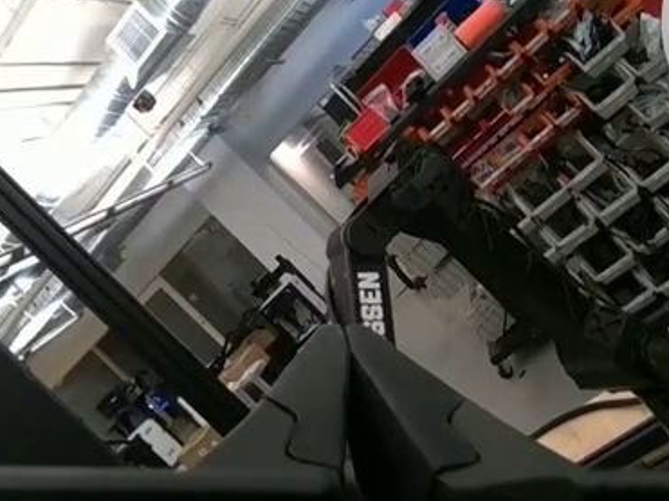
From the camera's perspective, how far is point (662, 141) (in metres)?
1.992

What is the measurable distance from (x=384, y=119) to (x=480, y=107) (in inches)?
14.34

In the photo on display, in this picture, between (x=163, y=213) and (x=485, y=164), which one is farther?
(x=163, y=213)

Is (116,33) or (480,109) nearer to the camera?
(480,109)

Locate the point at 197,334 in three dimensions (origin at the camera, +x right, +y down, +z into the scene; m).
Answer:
(-1.306, 0.793, 5.404)

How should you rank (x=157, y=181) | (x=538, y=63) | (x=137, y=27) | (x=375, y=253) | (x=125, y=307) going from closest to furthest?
(x=375, y=253) → (x=125, y=307) → (x=538, y=63) → (x=137, y=27) → (x=157, y=181)

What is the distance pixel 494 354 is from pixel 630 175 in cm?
112.6

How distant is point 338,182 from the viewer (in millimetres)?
2791

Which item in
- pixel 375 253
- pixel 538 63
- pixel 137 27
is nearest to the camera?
pixel 375 253

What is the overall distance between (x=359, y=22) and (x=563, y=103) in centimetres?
349.7

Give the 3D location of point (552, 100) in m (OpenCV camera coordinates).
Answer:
(0.743, -0.518, 2.063)

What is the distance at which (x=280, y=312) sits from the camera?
18.529ft

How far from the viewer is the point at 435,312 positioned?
14.007 ft

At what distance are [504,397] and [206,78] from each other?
367.7cm

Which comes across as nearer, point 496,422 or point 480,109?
point 496,422

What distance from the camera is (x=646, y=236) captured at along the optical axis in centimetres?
207.7

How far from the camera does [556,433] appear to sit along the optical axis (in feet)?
2.538

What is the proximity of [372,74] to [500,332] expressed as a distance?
244.2 centimetres

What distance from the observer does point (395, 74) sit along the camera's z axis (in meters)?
3.780

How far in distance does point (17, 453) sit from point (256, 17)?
4031mm

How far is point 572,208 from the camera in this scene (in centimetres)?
214.6

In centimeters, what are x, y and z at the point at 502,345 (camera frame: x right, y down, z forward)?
(78.2, 44.8, 282.3)

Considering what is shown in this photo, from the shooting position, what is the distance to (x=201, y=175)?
5.558 metres
